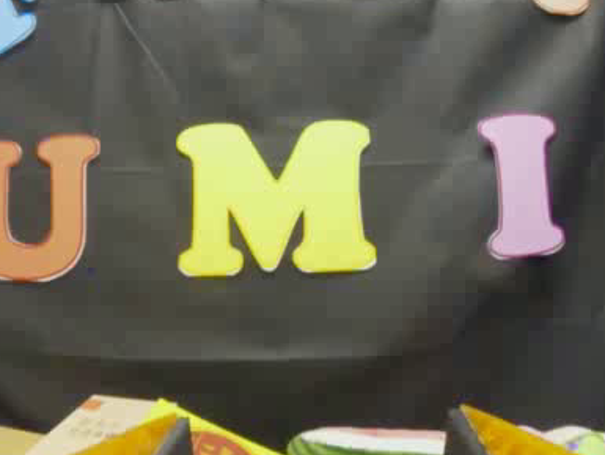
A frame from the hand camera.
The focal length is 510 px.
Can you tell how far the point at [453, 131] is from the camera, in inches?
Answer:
Close to 36.3 in.
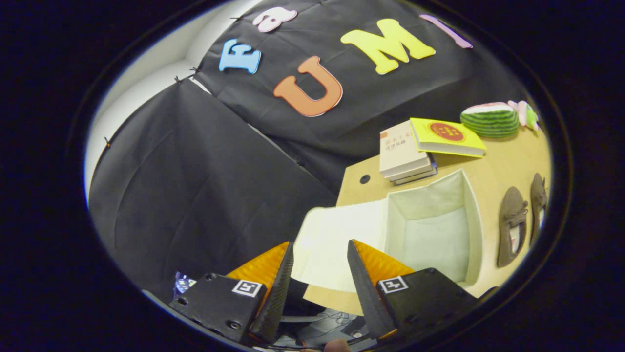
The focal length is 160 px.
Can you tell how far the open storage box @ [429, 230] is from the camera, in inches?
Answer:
Close to 13.3 in.
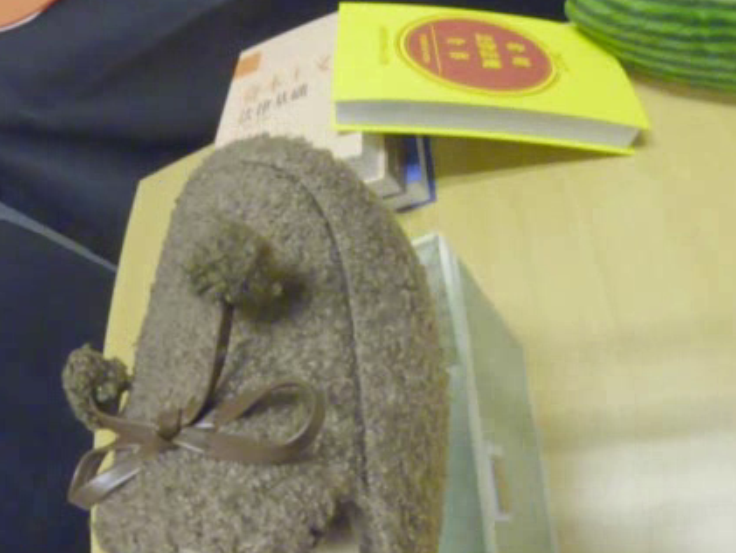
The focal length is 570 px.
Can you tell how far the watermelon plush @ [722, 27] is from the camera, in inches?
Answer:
Close to 14.4 in.
